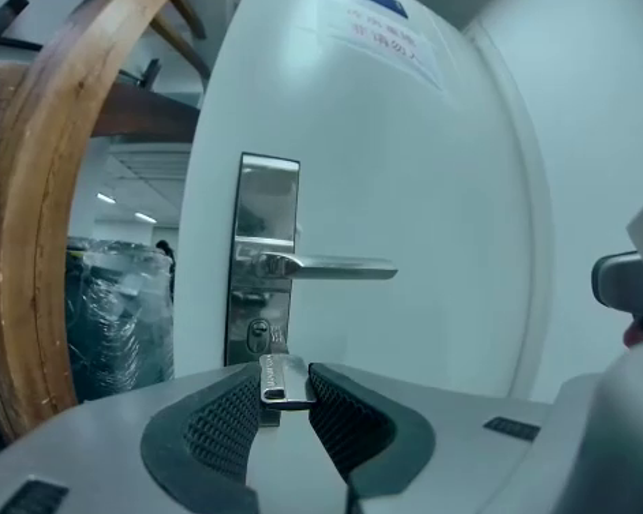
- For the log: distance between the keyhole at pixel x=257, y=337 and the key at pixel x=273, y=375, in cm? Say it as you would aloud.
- eleven centimetres
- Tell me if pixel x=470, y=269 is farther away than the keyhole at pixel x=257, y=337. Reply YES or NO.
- YES
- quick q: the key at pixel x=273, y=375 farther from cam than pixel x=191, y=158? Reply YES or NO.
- NO
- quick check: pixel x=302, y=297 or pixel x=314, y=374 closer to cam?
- pixel x=314, y=374
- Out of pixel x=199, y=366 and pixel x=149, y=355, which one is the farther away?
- pixel x=149, y=355
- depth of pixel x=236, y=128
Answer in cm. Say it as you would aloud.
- twenty centimetres
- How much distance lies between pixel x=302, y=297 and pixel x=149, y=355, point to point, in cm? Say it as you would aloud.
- ninety-nine centimetres
